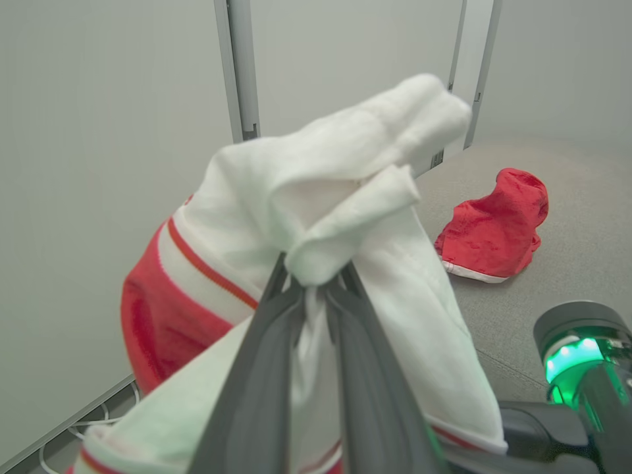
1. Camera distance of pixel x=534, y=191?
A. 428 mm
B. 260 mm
A
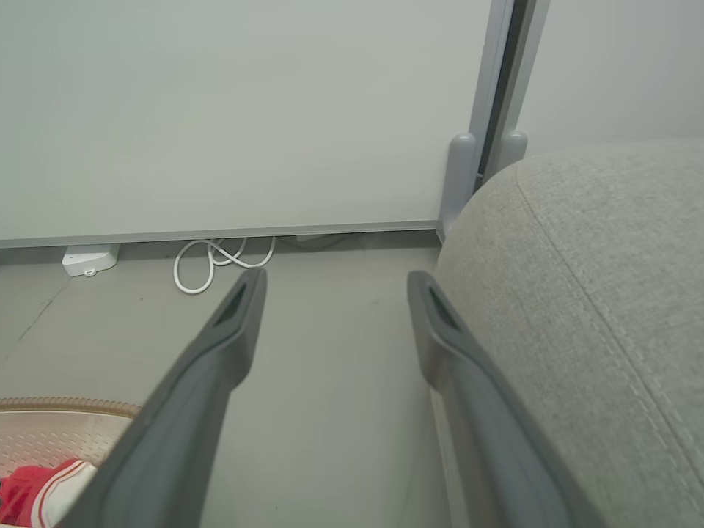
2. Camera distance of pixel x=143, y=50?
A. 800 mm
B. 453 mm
B
